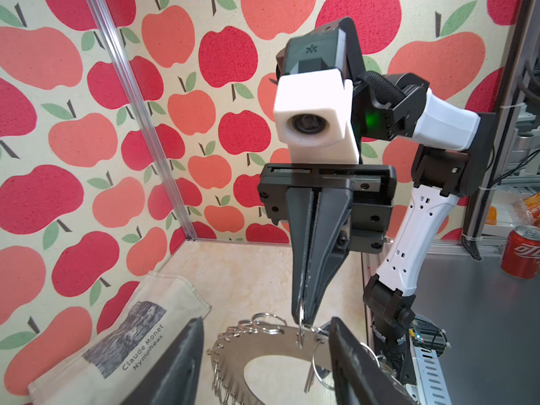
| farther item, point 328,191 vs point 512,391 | point 512,391 |
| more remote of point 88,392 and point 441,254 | point 441,254 |
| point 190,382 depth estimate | 82 mm |
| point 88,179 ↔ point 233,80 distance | 512 mm |
